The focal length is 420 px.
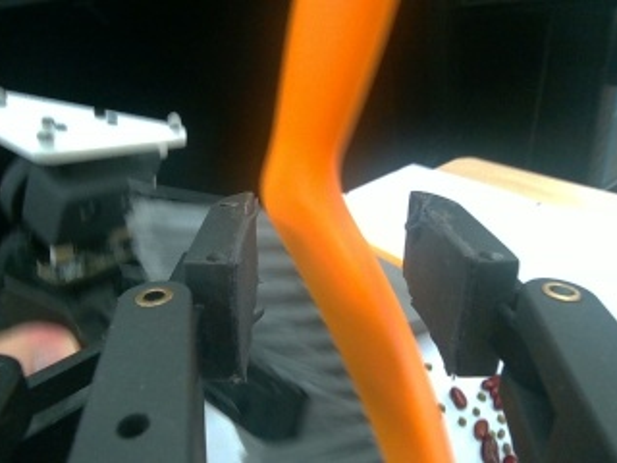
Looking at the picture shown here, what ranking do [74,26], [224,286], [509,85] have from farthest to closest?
[509,85] → [74,26] → [224,286]

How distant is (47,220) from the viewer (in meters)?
0.148

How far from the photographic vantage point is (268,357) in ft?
0.468

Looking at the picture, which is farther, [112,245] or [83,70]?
[83,70]

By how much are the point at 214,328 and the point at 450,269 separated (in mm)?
42

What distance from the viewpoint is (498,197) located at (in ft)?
1.622

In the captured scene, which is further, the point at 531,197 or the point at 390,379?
the point at 531,197

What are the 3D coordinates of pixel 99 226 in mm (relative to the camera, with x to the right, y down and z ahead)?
(-82, -2, 162)

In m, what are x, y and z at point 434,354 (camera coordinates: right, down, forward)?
(0.093, 0.091, 0.310)

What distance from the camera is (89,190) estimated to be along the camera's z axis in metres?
0.150

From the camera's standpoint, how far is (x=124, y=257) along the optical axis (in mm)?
170

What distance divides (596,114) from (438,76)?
1.596 feet

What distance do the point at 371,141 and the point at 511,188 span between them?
0.814 metres

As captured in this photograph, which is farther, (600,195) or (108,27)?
(108,27)

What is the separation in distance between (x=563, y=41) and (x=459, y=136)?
372 mm

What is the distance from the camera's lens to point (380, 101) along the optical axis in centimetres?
128.4

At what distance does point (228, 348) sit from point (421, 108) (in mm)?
1420

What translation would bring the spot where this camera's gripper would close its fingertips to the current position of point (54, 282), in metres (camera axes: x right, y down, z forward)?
(-0.099, 0.010, 0.037)

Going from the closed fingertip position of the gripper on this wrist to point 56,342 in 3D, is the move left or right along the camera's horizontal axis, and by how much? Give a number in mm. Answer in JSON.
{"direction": "left", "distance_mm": 88}

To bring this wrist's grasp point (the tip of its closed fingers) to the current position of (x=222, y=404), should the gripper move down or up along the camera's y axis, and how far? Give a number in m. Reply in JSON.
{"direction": "down", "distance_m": 0.052}

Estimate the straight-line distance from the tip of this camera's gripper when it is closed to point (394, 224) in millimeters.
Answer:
380

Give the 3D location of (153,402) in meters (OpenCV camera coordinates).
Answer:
(-0.016, 0.018, 0.044)

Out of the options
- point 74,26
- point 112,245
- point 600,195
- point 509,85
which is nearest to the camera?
point 112,245

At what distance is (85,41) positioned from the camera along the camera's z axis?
2.361 ft

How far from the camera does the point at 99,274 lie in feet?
0.522

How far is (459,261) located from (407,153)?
4.560 ft

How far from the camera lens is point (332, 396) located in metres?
0.137
